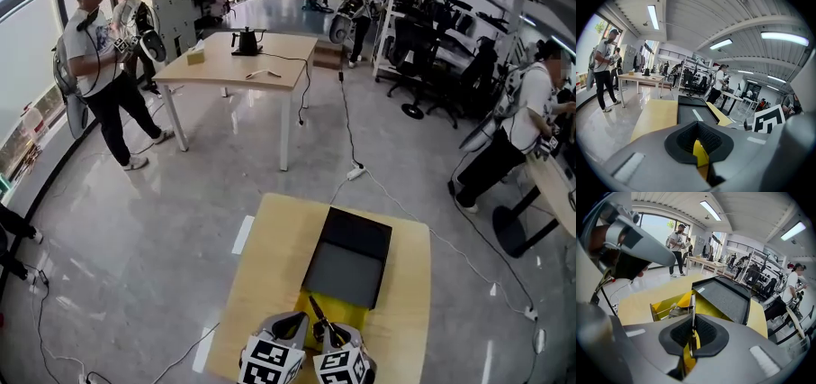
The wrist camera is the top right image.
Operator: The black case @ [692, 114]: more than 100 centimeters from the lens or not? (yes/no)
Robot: no
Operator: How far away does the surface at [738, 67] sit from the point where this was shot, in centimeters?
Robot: approx. 971.1 centimeters
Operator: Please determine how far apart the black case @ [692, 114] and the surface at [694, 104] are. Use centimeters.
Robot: approx. 20.3 centimeters
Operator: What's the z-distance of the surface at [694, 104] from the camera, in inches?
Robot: approx. 34.3 inches
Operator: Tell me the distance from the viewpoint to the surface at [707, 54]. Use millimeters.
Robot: approx. 9278 millimeters
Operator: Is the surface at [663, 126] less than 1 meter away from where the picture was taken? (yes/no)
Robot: yes
